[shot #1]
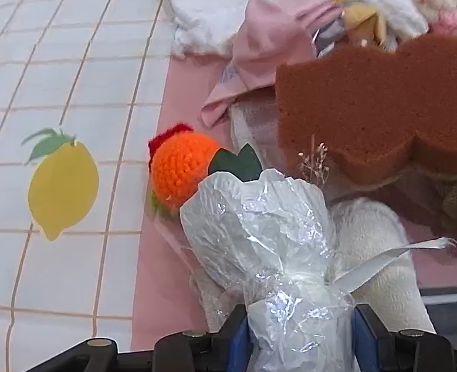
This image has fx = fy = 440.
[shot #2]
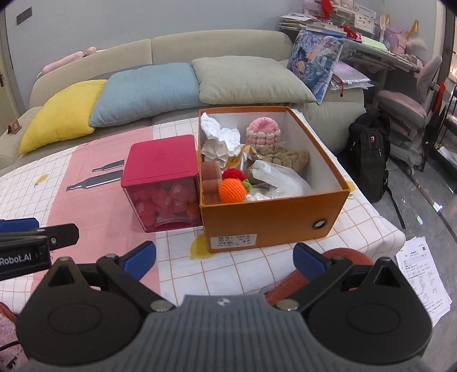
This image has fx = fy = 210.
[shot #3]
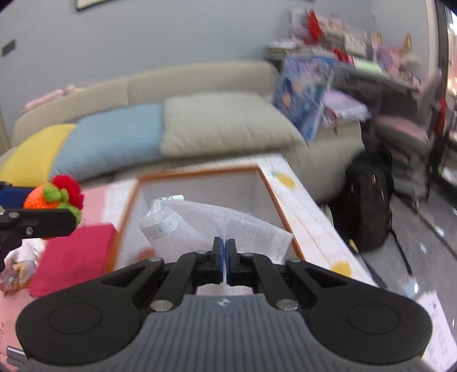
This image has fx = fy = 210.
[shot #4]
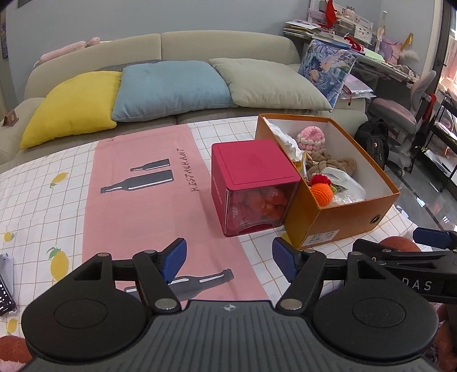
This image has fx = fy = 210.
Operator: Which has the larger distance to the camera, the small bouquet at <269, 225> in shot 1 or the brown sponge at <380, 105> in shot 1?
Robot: brown sponge
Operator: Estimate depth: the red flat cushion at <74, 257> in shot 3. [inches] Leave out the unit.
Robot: 8.0
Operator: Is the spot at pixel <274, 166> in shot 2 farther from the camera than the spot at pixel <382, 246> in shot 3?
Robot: nope
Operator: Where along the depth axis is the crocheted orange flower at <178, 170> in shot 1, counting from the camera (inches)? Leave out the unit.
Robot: 8.3
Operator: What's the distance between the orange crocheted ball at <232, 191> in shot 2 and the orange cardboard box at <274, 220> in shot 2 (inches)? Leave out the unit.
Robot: 2.8
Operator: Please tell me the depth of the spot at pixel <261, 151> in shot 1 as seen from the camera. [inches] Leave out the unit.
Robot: 10.5
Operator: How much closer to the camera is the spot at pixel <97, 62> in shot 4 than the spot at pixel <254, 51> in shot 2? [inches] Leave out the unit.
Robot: 10.7
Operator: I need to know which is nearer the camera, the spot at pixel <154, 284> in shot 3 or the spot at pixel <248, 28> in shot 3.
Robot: spot at pixel <154, 284> in shot 3
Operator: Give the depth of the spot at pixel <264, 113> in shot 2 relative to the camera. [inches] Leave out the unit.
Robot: 18.7
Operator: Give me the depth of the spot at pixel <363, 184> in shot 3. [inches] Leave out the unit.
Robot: 26.1
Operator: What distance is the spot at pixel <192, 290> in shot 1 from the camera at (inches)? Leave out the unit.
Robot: 8.6
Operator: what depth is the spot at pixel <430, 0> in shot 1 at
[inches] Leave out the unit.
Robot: 11.7
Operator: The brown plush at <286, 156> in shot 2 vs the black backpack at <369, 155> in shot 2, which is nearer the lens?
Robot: brown plush
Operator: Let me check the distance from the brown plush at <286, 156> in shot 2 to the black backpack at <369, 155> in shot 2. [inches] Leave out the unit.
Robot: 25.3
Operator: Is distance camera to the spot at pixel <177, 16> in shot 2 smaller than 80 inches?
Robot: yep
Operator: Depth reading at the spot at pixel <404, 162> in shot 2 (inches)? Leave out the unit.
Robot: 43.0
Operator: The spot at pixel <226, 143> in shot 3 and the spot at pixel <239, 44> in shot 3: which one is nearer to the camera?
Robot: spot at pixel <226, 143> in shot 3
